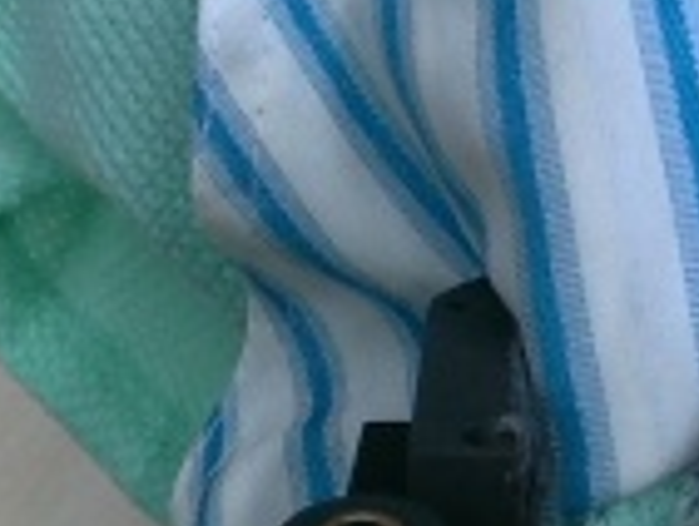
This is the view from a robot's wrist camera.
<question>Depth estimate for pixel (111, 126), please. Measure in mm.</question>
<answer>136 mm</answer>
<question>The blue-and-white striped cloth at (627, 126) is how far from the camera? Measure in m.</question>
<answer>0.086 m</answer>
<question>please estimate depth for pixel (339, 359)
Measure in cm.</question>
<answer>12.5 cm</answer>
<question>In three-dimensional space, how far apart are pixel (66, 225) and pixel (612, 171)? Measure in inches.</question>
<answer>4.1 in</answer>
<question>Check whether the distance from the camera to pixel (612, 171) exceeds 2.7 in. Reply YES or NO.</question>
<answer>YES</answer>
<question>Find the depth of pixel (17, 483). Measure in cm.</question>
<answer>22.8 cm</answer>
